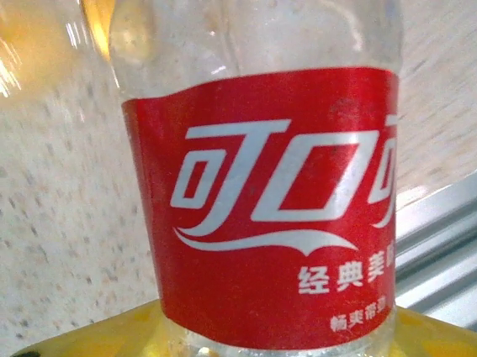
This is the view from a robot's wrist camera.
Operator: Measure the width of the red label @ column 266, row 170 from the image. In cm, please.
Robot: 4.9 cm
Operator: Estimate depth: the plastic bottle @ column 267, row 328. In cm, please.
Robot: Approximately 5.8 cm.
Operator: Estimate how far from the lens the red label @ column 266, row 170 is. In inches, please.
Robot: That's 2.0 in.
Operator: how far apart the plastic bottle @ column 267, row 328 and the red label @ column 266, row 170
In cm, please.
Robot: approx 2.8 cm
